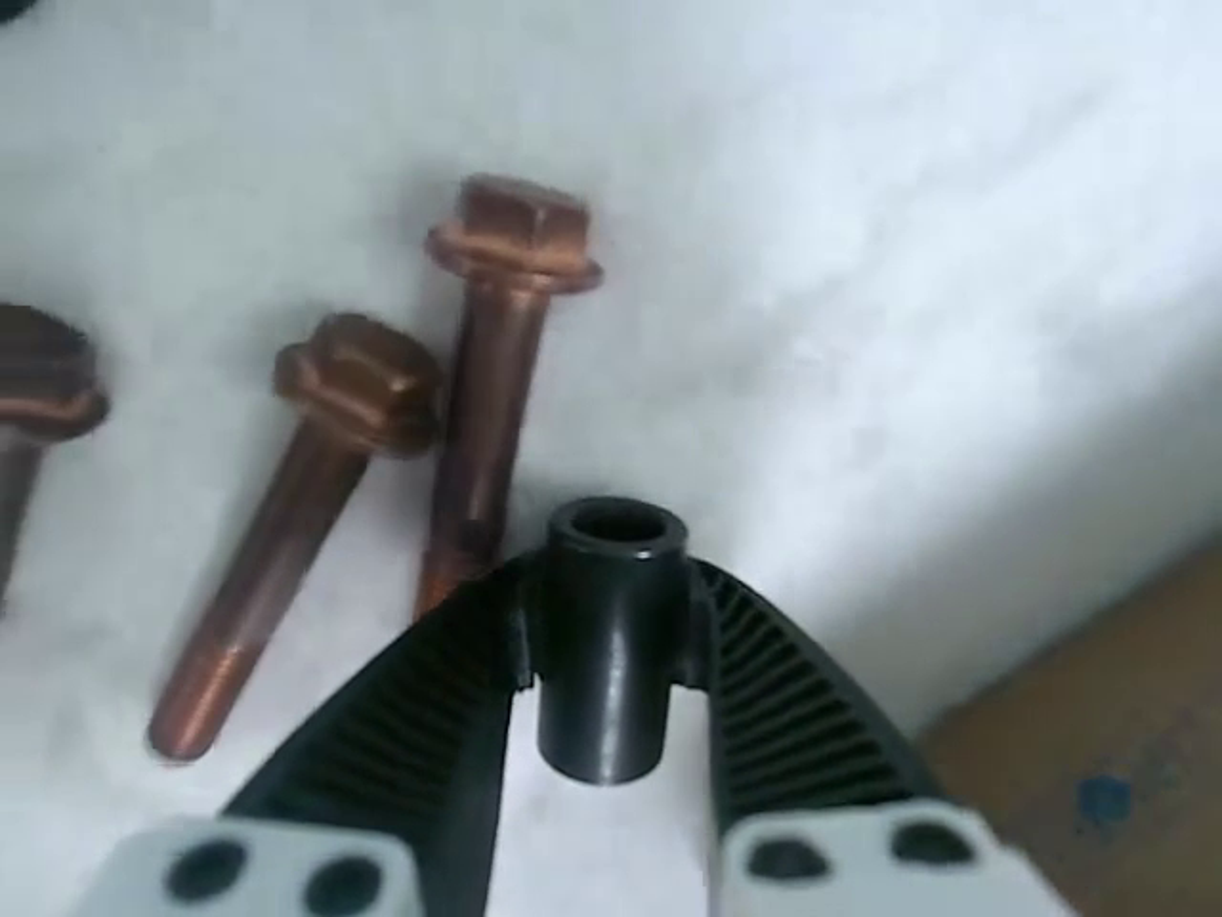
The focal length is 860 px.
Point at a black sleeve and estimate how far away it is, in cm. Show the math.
Location: (611, 660)
Opposite edges: (601, 786), (632, 499)
Size in pixels = sqrt((632 - 601)^2 + (786 - 499)^2) = 289 px
True size: about 3.9 cm
Depth = focal length * true size / size in pixels = 860 * 3.9 / 289 = 11.6 cm
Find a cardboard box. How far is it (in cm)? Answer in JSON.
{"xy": [1108, 763], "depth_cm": 11.3}
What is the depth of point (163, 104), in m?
0.102
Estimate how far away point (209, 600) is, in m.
0.125
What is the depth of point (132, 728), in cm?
13.3
